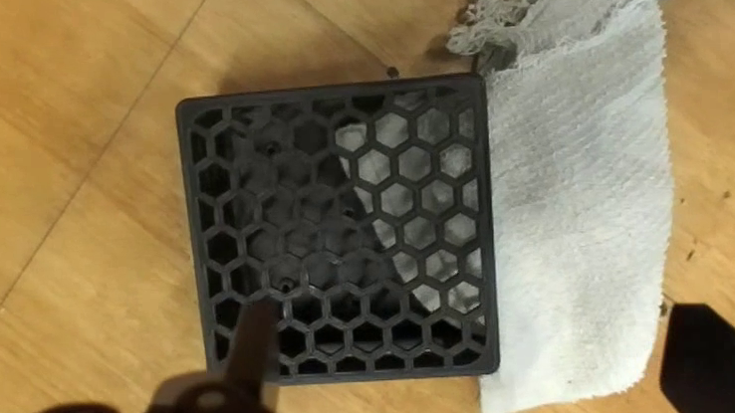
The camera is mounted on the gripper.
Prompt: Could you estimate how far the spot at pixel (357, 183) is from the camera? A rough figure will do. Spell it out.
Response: thirty-two centimetres

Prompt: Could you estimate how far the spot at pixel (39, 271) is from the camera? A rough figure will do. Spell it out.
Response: forty-one centimetres

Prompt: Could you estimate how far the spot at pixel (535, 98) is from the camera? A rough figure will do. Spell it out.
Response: thirty-three centimetres

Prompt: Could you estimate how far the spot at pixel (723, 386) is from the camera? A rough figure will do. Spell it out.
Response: fourteen centimetres

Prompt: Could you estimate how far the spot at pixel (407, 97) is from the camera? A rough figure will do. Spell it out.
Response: thirty-two centimetres

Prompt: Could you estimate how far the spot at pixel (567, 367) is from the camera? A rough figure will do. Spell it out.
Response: thirty-seven centimetres

